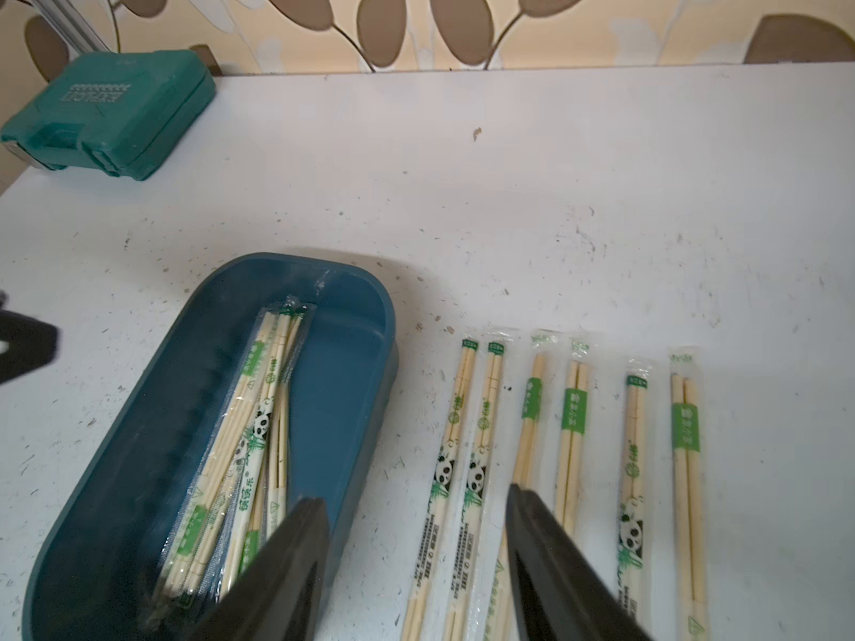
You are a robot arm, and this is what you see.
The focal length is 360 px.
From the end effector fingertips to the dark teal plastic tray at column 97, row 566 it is 261 mm.
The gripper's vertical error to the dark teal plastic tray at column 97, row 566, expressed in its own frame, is 149 mm down.
